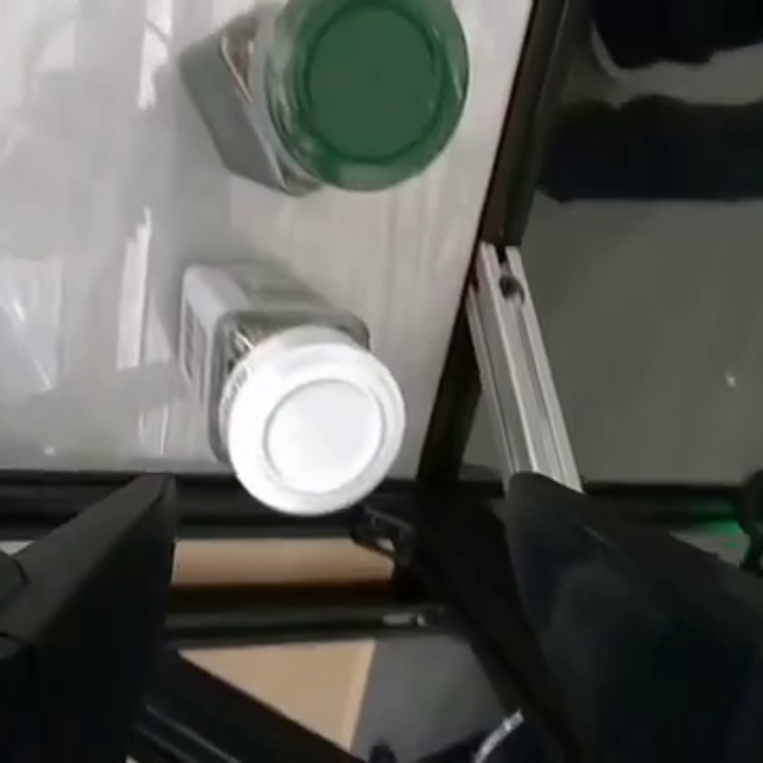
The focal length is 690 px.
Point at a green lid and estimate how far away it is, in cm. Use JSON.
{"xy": [369, 64], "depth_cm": 13.9}
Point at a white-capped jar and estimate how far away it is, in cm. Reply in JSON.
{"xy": [293, 388], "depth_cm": 16.0}
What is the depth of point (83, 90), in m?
0.224
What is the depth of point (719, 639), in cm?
6.2
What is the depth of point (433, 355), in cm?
30.2
